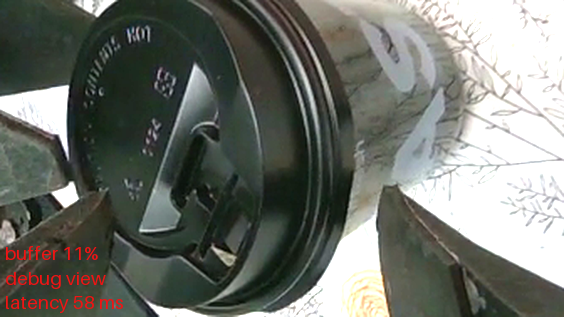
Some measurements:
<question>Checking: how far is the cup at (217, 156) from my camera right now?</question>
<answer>5.8 inches</answer>
